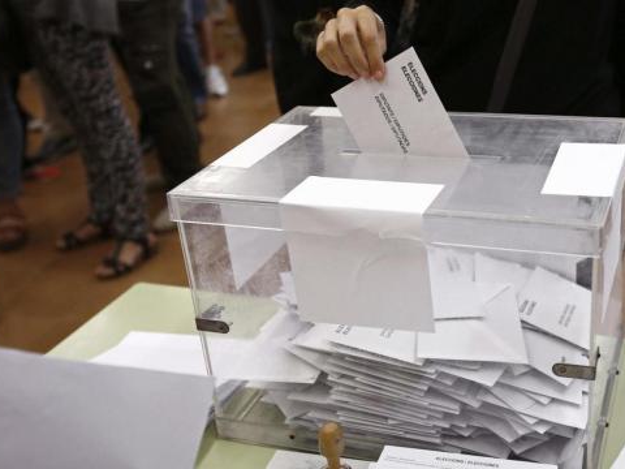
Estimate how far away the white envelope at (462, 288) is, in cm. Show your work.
Opposite edges: (430, 285), (506, 285)
True span ≈ 8.0 cm
Span in the image = 506 - 430 = 76 px
Focal length ≈ 770 px
Depth = focal length · true span / span in the image = 770 · 8.0 / 76 = 81.1 cm
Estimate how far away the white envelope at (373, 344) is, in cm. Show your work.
Opposite edges: (324, 335), (422, 360)
True span ≈ 10.2 cm
Span in the image = √((422 - 324)² + (360 - 335)²) = 101 px
Depth = focal length · true span / span in the image = 770 · 10.2 / 101 = 77.8 cm
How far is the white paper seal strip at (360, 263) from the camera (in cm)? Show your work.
Opposite edges: (279, 202), (434, 202)
True span ≈ 14.0 cm
Span in the image = 434 - 279 = 155 px
Depth = focal length · true span / span in the image = 770 · 14.0 / 155 = 69.5 cm
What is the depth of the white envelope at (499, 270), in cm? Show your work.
Opposite edges: (474, 264), (528, 279)
True span ≈ 6.2 cm
Span in the image = √((528 - 474)² + (279 - 264)²) = 56 px
Depth = focal length · true span / span in the image = 770 · 6.2 / 56 = 85.2 cm
